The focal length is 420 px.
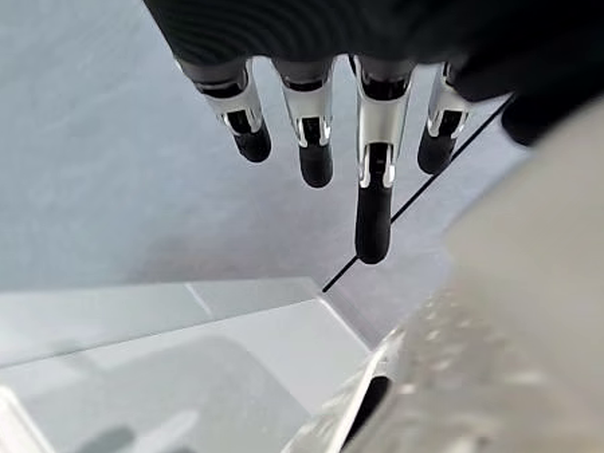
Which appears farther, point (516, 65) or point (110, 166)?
point (110, 166)

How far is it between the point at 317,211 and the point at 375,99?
34.8 centimetres

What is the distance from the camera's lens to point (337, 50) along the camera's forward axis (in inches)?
4.04

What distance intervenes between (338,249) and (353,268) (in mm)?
28

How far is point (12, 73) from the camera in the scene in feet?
2.10

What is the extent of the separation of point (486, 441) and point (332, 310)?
270mm

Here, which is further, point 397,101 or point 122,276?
point 122,276

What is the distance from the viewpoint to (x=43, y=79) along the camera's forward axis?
623 millimetres

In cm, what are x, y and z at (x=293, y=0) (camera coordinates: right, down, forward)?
(-0.1, -4.5, 9.0)

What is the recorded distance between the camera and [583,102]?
0.09m

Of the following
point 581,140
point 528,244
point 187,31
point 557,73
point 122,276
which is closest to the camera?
point 557,73

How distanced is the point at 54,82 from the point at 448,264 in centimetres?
56.8

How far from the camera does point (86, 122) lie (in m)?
0.59

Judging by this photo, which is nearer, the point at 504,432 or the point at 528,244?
the point at 504,432

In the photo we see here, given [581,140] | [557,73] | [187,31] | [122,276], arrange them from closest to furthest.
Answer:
[557,73]
[187,31]
[581,140]
[122,276]

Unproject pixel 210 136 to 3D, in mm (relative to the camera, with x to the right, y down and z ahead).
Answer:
(-111, -110, 545)

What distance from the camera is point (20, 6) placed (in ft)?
2.14

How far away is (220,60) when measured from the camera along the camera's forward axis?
113 millimetres

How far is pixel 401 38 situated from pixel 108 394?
0.460ft

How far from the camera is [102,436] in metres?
0.13

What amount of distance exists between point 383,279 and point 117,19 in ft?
1.60

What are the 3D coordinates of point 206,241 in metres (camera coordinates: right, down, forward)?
(-0.116, 0.020, 0.527)

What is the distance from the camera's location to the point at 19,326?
0.15m
